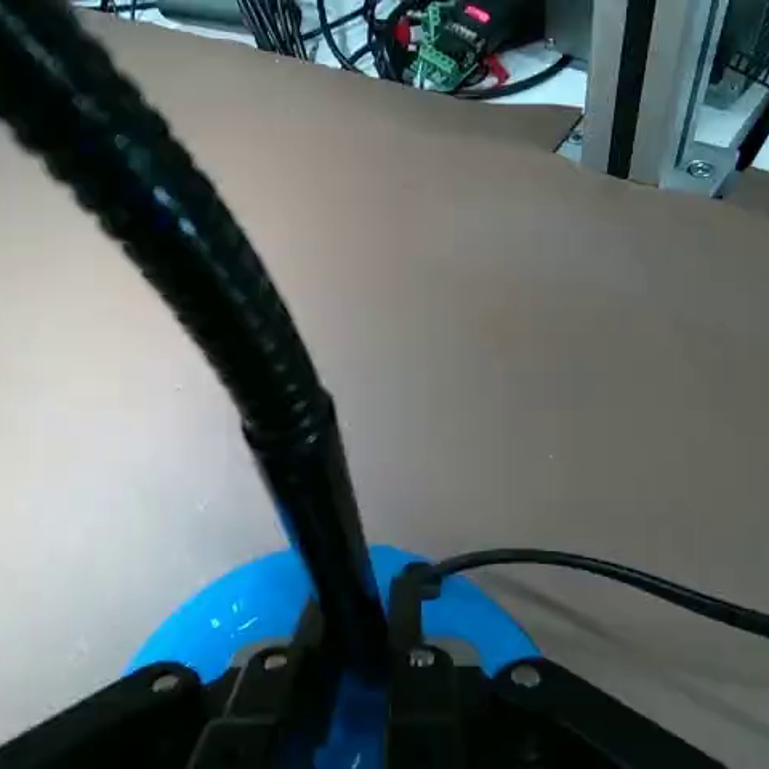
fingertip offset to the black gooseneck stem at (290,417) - Left by 0.5 cm, up by 6.0 cm, back by 7.6 cm
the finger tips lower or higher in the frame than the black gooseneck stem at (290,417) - Lower
